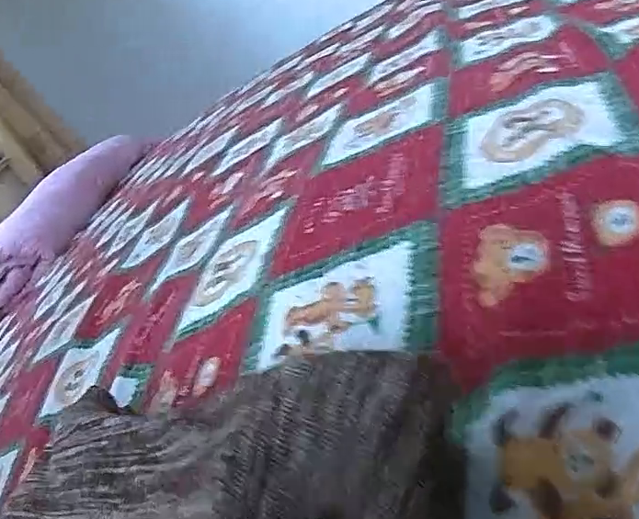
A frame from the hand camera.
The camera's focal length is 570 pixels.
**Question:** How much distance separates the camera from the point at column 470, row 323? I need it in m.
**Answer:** 0.174 metres

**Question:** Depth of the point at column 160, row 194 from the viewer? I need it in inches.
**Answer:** 28.7 inches

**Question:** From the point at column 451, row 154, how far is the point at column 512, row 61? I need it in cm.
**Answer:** 11.8 centimetres

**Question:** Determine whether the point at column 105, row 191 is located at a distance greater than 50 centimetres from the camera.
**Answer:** Yep

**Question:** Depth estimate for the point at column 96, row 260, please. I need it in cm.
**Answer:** 72.1 centimetres

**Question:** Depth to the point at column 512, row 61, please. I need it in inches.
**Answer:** 13.3 inches

